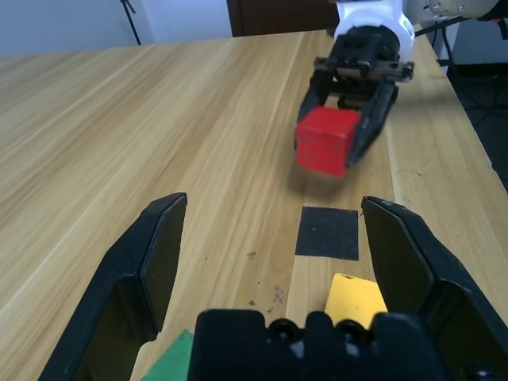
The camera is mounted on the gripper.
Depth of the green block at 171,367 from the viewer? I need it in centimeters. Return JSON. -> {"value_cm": 15.2}
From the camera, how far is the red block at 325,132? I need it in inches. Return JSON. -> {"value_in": 9.2}
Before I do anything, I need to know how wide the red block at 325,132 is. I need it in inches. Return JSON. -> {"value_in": 1.7}
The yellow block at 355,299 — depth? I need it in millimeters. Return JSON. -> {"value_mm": 167}
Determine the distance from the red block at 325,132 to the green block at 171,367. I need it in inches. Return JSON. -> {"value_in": 7.1}
